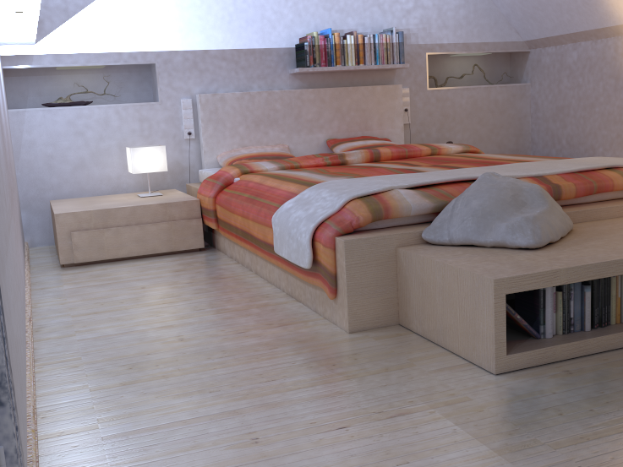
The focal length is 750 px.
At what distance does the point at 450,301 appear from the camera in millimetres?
2501

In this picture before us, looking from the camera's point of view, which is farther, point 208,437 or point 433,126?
point 433,126

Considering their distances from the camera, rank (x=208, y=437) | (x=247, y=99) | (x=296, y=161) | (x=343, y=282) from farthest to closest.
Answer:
1. (x=247, y=99)
2. (x=296, y=161)
3. (x=343, y=282)
4. (x=208, y=437)

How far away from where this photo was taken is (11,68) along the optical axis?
529cm

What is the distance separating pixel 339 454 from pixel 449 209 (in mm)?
1324

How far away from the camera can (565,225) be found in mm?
2843

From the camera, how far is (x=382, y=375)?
2.36m

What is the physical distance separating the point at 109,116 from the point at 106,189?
514mm

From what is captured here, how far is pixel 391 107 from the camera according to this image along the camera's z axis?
19.6 ft

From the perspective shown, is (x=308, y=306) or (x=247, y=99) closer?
(x=308, y=306)

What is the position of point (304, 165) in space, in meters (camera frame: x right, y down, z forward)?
(-0.04, -0.43, 4.69)

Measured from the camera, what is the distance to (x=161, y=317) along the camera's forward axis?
3.20 metres

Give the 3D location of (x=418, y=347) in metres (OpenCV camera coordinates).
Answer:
(0.37, 0.40, 2.61)

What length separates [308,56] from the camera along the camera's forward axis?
5.55m

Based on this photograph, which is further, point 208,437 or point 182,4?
point 182,4

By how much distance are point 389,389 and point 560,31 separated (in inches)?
181

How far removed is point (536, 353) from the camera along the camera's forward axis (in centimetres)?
234

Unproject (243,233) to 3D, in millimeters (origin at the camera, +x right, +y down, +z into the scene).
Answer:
(-356, 0, 3959)

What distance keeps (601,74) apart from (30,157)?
167 inches

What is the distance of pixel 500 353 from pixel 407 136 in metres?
4.05

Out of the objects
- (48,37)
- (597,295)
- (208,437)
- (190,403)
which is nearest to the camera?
(208,437)

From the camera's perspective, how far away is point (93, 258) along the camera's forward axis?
14.7ft

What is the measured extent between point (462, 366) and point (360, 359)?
13.6 inches
